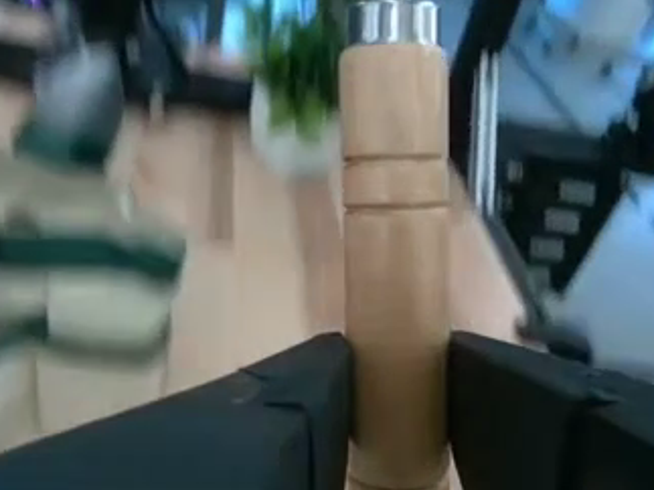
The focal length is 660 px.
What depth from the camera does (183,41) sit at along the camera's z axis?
719 mm

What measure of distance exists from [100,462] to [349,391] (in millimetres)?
58

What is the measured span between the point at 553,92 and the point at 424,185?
12.137 feet

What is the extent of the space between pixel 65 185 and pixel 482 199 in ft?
1.490

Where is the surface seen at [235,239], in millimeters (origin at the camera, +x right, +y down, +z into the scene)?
(-72, -4, 523)

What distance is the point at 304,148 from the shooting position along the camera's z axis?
58.7 cm

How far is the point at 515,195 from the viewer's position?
0.780 m

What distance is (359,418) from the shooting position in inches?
3.99

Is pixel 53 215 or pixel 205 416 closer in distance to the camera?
pixel 205 416

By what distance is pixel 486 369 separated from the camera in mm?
88

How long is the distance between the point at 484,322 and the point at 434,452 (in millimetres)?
420

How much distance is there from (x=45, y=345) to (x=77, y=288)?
0.026 meters

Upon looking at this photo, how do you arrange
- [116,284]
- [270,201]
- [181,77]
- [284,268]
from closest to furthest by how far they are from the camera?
1. [116,284]
2. [284,268]
3. [270,201]
4. [181,77]

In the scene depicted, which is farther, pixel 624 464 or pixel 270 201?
pixel 270 201

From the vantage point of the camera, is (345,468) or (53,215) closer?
(345,468)

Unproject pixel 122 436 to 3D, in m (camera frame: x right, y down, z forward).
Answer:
(-0.017, 0.016, 0.055)

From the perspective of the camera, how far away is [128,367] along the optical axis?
277 mm

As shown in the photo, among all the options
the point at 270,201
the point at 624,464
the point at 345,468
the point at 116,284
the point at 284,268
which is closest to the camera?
the point at 624,464

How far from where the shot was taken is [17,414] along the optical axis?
269 mm

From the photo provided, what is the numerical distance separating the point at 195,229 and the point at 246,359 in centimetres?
14.0

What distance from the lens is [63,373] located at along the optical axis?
10.59 inches

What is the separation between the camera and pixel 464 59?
0.683 metres

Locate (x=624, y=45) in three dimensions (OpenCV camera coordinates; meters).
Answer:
(1.818, -1.219, 3.986)
